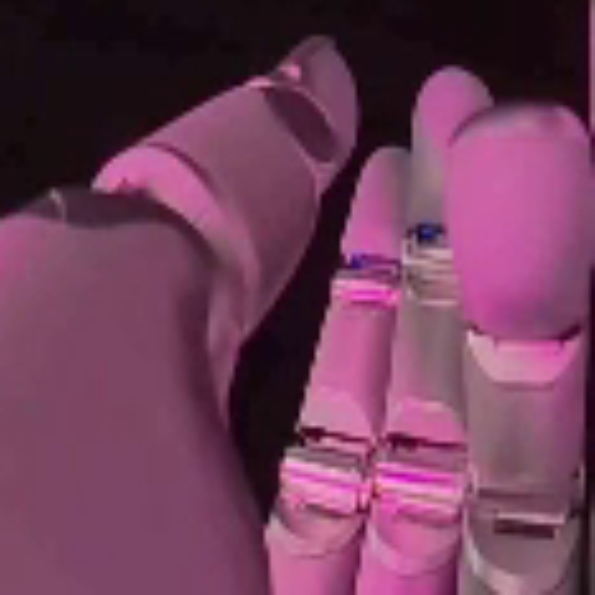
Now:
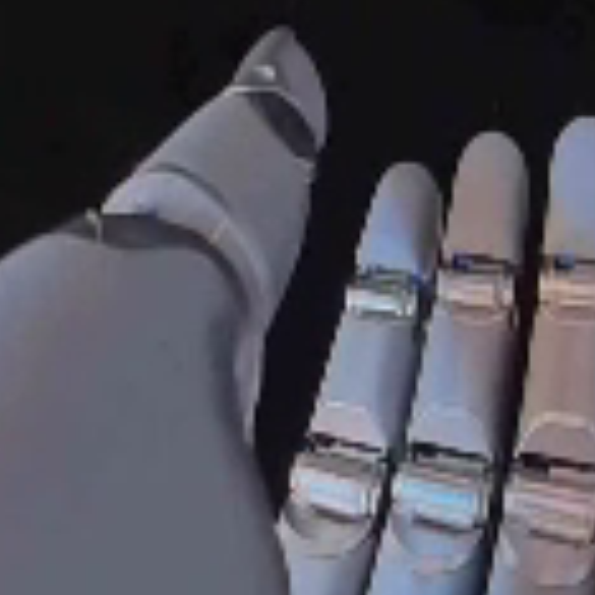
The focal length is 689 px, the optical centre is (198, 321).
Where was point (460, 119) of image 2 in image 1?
hidden
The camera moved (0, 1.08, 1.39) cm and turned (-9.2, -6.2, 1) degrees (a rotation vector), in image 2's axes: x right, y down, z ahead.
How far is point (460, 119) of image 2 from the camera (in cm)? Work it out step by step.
In image 1: hidden, so can't triangulate
Depth ≈ 54.6 cm
